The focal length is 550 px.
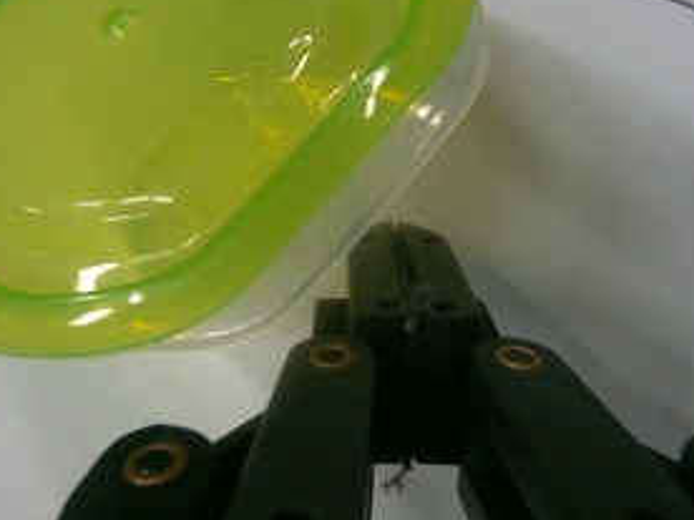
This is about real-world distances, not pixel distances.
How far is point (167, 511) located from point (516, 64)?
0.403 feet

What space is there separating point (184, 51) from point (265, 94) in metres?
0.037

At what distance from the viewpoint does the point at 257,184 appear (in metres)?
0.123

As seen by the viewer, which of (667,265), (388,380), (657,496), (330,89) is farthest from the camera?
(330,89)

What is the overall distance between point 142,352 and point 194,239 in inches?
1.20

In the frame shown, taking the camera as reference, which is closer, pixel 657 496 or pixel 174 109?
pixel 657 496

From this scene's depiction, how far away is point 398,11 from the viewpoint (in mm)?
136

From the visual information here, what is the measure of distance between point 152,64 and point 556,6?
112 mm

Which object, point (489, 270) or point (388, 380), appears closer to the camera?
point (388, 380)

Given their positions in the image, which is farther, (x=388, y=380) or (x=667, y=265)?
(x=667, y=265)

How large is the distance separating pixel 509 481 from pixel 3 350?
125 millimetres

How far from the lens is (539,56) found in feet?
0.432

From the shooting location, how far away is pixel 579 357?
10.7 centimetres

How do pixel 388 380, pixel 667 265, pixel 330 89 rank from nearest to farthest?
pixel 388 380 < pixel 667 265 < pixel 330 89

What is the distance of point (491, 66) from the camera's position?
133mm

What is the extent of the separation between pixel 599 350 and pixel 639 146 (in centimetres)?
4.6

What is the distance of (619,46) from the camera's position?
0.418ft

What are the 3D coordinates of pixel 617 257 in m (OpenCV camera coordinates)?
(0.055, -0.001, 0.112)

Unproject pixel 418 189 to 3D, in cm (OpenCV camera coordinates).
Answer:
(1.5, -1.5, 11.2)

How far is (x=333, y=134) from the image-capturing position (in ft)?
0.380

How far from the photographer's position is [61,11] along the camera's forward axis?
176 mm

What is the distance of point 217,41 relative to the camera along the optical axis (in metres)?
0.152

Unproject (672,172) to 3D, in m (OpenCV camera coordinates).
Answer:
(0.068, -0.019, 0.115)
